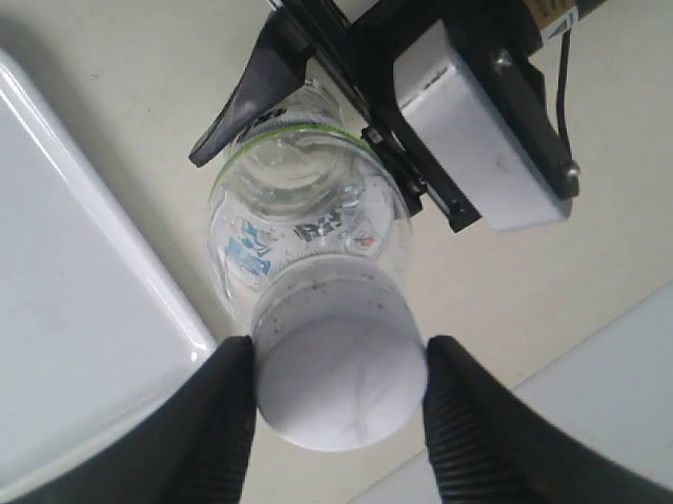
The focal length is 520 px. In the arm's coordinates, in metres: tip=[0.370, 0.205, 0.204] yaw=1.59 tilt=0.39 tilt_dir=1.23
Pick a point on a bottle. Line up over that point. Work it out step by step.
Bottle: at (342, 362)
Spot straight below the gripper: (195, 117)
Offset right in the picture ≈ -0.006 m (measured parallel to the ground, though from here the point appears right of the landing spot)
Offset up in the picture ≈ 0.017 m (measured parallel to the ground, though from here the point appears below the landing spot)
Picture right, in the arm's axes = (cos(yaw), sin(yaw)) = (cos(1.59), sin(1.59)) = (-0.019, 1.000)
Picture up, in the arm's axes = (-sin(yaw), cos(yaw)) = (-1.000, -0.019)
Move = offset right × picture right + offset up × picture up = -0.006 × (-0.019, 1.000) + 0.017 × (-1.000, -0.019) = (-0.017, -0.006) m
Target = tip + move = (0.370, 0.205) + (-0.017, -0.006) = (0.353, 0.199) m
Length of the move = √((-0.017)² + (-0.006)²) = 0.018 m
Lined up before the move (within 0.02 m)? 0.018 < 0.02, so yes
